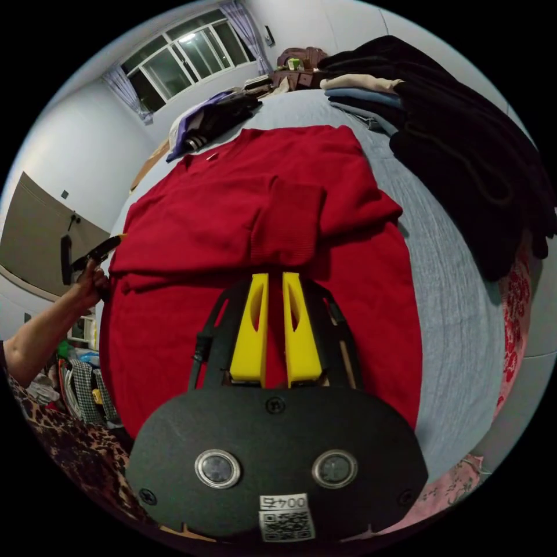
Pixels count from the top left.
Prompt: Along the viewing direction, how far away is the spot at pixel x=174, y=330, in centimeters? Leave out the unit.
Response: 17.0

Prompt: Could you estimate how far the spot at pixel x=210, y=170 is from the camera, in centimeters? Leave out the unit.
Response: 24.8

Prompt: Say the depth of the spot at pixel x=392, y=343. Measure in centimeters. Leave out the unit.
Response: 11.0

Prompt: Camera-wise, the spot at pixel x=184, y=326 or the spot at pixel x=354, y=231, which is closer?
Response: spot at pixel x=354, y=231

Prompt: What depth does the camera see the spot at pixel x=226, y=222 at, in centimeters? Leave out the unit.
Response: 15.5

